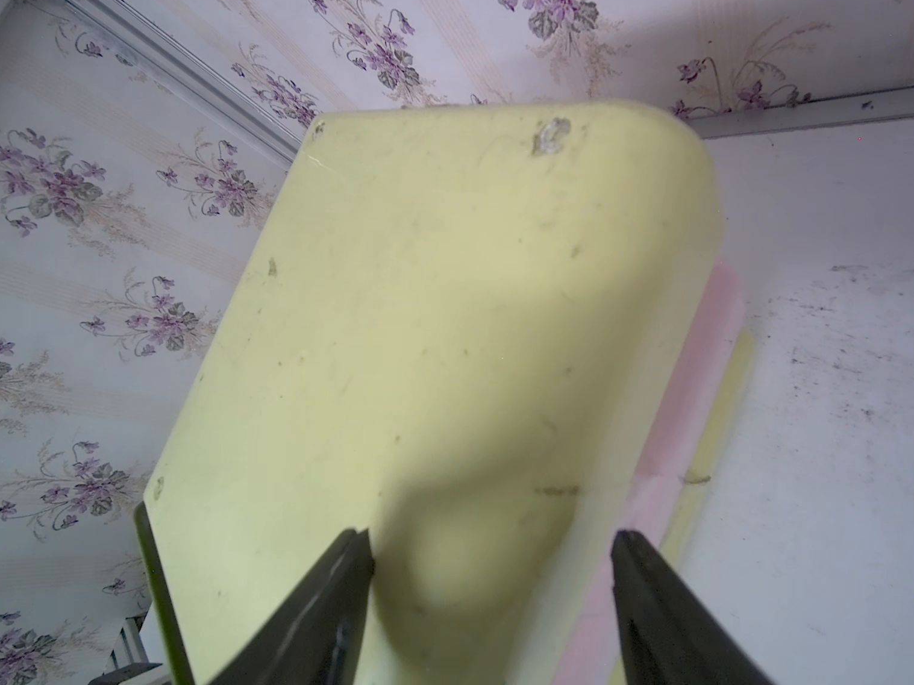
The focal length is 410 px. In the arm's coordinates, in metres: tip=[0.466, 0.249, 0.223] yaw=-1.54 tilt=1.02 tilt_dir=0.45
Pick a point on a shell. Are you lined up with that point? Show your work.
Shell: pixel (433, 338)
Going straight down, the gripper lands at: (485, 552)
Offset right in the picture ≈ -0.010 m
Offset up in the picture ≈ 0.048 m
Picture right, in the arm's axes = (cos(yaw), sin(yaw)) = (cos(-1.54), sin(-1.54)) = (0.031, -1.000)
Picture up, in the arm's axes = (-sin(yaw), cos(yaw)) = (1.000, 0.031)
Move = offset right · picture right + offset up · picture up = -0.010 · (0.031, -1.000) + 0.048 · (1.000, 0.031) = (0.048, 0.011) m
New position = tip + move = (0.466, 0.249) + (0.048, 0.011) = (0.514, 0.260) m
Distance to move = √(0.048² + 0.011²) = 0.049 m
Lined up (within 0.02 m)? 0.049 ≥ 0.02, so no
